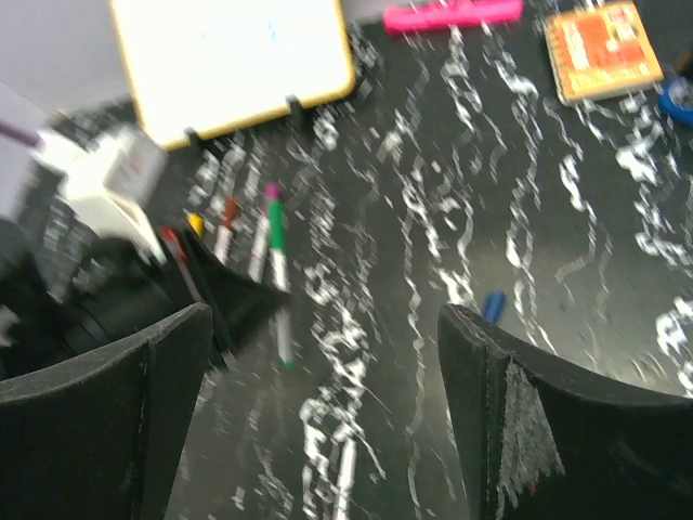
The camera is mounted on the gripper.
From the camera, how far is pixel (235, 264)?
(A) 22.9 cm
(B) 211.5 cm
(C) 100.8 cm
(D) 48.0 cm
D
Measure pixel (667, 414) to pixel (235, 264), straight line.
(A) 46.3 cm
(B) 24.8 cm
A
Is pixel (296, 228) or pixel (399, 373) the nearer one?
(A) pixel (399, 373)
(B) pixel (296, 228)
A
please estimate depth for pixel (107, 91)
(A) 118.2 cm
(B) 72.6 cm
B
how far away is pixel (618, 300) from the camera in this shot
(A) 62.9 cm
(B) 32.6 cm
(C) 16.9 cm
(D) 8.8 cm
B
